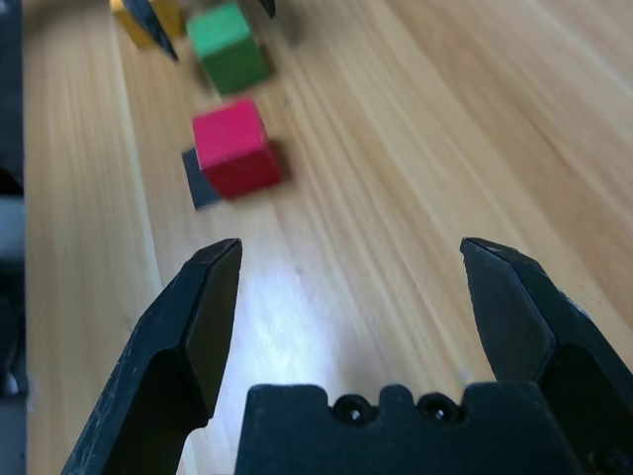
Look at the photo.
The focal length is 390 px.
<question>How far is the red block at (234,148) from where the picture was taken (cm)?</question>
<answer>21.1</answer>
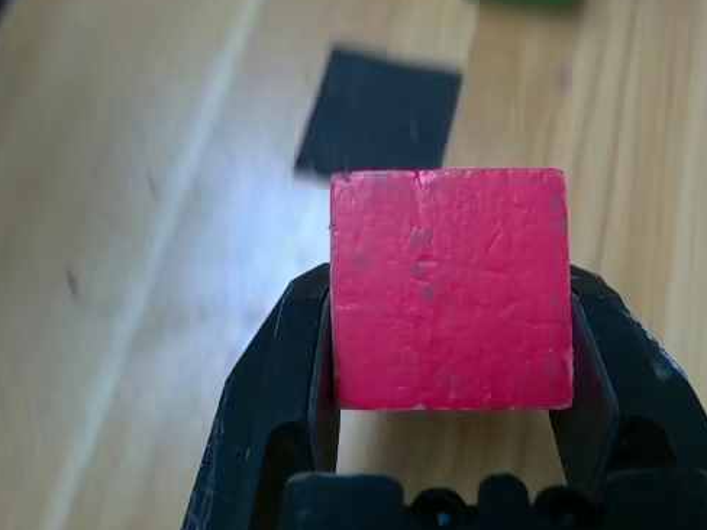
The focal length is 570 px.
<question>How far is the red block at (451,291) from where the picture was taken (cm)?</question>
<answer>9.8</answer>
